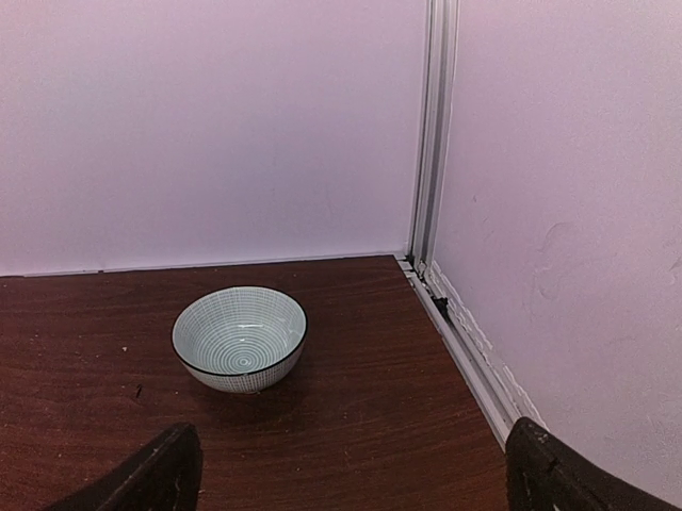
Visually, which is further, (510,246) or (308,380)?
(510,246)

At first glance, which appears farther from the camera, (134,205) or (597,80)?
(134,205)

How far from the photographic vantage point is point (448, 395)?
0.963ft

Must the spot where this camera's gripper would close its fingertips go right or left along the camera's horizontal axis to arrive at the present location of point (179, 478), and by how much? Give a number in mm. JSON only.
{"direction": "left", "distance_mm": 47}

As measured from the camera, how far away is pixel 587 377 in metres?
0.233

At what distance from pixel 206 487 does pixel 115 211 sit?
384 mm

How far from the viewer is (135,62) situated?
1.150 feet

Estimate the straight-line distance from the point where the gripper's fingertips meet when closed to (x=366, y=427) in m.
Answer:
0.192

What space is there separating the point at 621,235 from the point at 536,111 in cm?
13.6

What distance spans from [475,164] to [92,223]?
0.514m

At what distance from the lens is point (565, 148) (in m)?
0.246

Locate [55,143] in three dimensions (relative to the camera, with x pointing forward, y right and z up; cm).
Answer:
(36.8, -39.8, 15.1)

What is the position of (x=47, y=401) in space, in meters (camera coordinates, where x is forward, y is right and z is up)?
(0.238, -0.281, -0.140)

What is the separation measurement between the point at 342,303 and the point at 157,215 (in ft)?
0.907

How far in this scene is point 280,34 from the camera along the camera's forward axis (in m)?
0.372

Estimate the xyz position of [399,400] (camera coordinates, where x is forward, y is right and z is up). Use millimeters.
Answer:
(289, 45, -126)

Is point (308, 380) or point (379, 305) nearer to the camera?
point (308, 380)

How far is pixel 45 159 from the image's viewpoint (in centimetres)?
37.3

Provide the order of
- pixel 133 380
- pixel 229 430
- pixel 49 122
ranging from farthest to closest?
pixel 49 122 > pixel 133 380 > pixel 229 430

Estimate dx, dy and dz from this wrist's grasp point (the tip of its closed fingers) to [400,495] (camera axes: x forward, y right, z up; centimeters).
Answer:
(11.9, 3.6, -11.4)

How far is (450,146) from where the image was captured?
1.412 feet

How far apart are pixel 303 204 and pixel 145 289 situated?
237 mm

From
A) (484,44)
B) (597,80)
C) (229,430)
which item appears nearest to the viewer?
(597,80)

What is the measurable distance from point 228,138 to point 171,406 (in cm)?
31.3

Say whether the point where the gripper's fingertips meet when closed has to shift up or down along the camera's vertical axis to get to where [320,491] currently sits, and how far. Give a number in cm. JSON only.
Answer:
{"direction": "down", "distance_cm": 11.1}

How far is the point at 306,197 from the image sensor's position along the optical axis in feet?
1.543

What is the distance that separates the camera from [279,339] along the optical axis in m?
0.306
